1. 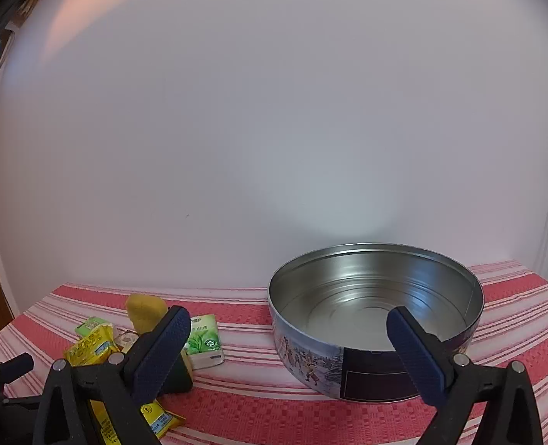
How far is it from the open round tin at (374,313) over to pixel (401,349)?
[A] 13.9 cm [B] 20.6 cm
[B]
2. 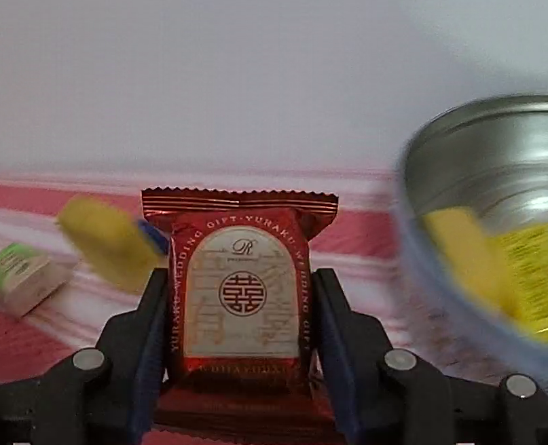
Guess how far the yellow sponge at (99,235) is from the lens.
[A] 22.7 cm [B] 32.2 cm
[A]
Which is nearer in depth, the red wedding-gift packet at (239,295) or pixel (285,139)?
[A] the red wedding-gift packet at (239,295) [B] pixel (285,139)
[A]
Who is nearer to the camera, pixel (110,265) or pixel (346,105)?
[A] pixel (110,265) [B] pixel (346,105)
[A]
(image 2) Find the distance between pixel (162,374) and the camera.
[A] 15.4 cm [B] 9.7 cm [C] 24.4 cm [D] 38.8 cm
[B]
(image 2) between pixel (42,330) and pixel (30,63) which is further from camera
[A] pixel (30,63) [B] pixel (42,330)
[A]
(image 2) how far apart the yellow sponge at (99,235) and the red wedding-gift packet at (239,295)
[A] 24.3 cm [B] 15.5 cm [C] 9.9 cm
[B]
